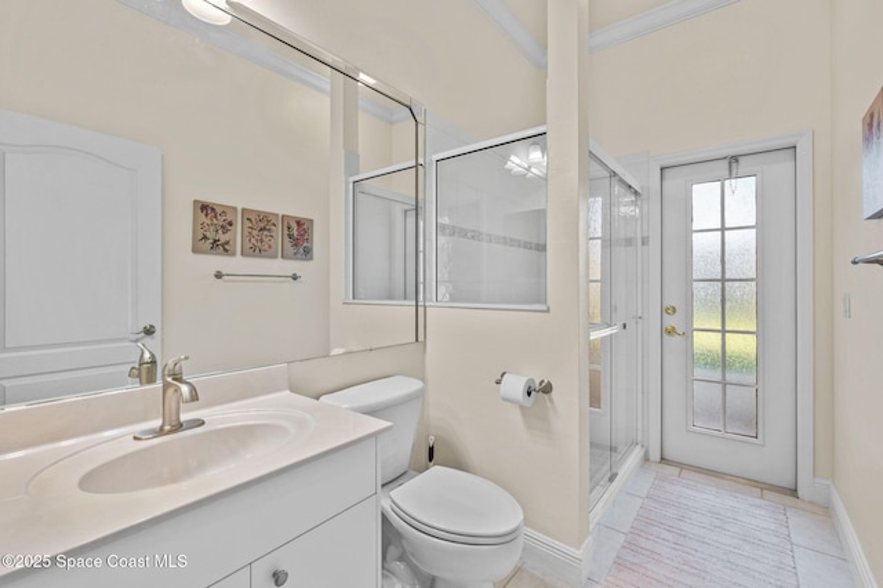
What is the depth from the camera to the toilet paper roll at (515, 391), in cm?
163.7
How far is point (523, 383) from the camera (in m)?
1.635
